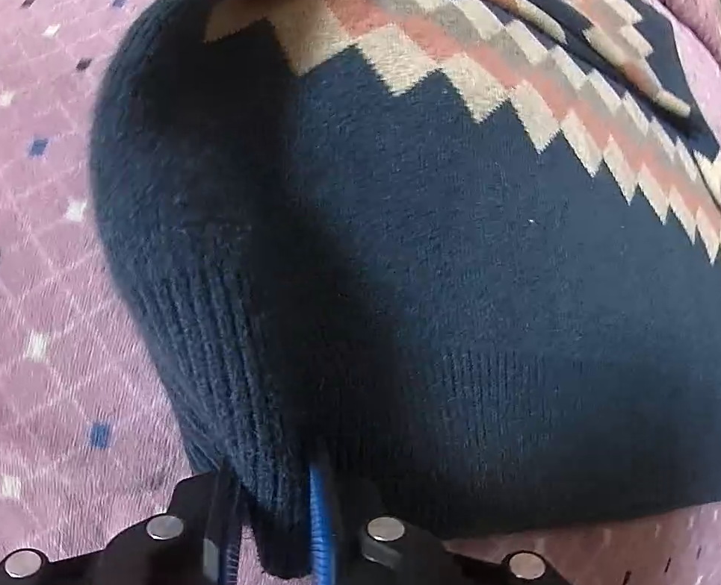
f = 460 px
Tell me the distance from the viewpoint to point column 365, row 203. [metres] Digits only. 0.165
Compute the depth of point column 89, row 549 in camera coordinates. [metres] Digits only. 0.108
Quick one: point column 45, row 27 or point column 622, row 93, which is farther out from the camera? point column 622, row 93
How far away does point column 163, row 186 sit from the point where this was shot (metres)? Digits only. 0.112
